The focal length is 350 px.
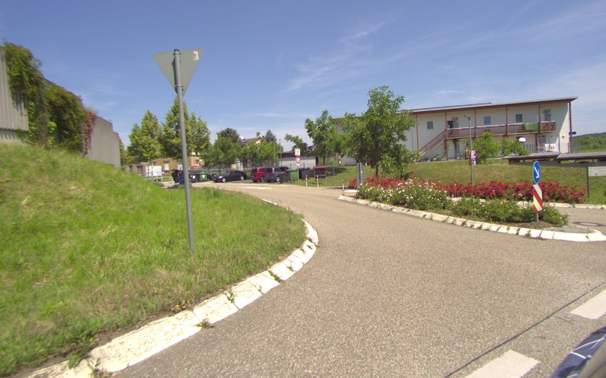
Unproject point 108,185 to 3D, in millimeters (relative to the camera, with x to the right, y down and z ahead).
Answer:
(-6796, -135, 12183)

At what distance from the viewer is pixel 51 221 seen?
269 inches

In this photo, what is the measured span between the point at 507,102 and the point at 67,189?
158 ft

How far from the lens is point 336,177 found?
35912 mm

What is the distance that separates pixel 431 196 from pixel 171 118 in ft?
77.0

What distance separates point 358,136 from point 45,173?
2147 centimetres

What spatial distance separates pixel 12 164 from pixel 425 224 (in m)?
11.4

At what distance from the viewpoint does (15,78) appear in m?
11.7

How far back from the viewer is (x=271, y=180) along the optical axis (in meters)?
38.4

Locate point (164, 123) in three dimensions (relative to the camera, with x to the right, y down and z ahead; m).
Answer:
(-11.55, -5.24, 29.07)

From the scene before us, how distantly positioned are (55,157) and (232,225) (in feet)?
24.3

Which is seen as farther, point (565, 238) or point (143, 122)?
point (143, 122)

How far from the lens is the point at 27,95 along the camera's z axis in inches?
481

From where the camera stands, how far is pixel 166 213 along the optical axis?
1013 cm

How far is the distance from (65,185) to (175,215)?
128 inches

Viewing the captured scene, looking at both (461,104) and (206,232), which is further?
(461,104)

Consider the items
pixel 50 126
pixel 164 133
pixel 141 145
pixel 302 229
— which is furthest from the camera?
pixel 141 145

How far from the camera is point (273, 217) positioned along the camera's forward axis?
31.6 ft

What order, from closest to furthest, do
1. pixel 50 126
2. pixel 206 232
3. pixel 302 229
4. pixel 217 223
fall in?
pixel 302 229, pixel 206 232, pixel 217 223, pixel 50 126

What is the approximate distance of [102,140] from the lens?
19888 mm

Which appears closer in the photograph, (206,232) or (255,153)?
(206,232)

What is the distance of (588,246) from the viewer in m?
7.85

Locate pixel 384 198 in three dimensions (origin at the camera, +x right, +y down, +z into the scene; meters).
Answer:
(3.60, 0.40, 15.57)
